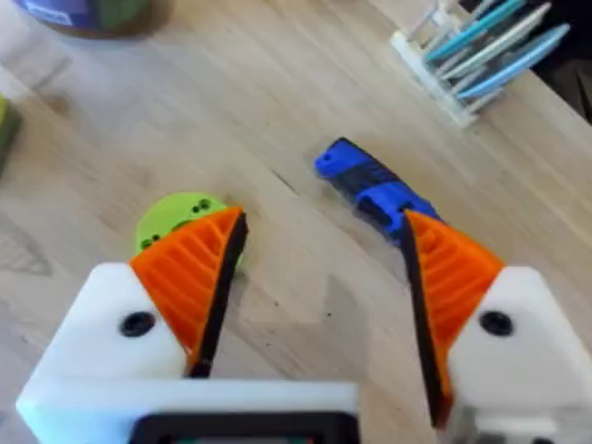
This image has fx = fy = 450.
The distance from point x=466, y=375 to the screwdriver at x=366, y=185 is 295 millimetres.
Looking at point x=313, y=49 and point x=21, y=138, the camera sits closer to point x=21, y=138.
Between point x=466, y=375 and point x=328, y=63, the one closer to the camera is point x=466, y=375.
Along the camera's viewing axis, the screwdriver at x=366, y=185 is 407 millimetres out.
Seen from the camera, point x=327, y=119 lies at a depth of 453 millimetres.
The distance of point x=21, y=138 from point x=313, y=49 is about 285 millimetres.
Seen from the camera, point x=89, y=248 lies at a depth of 378 millimetres.
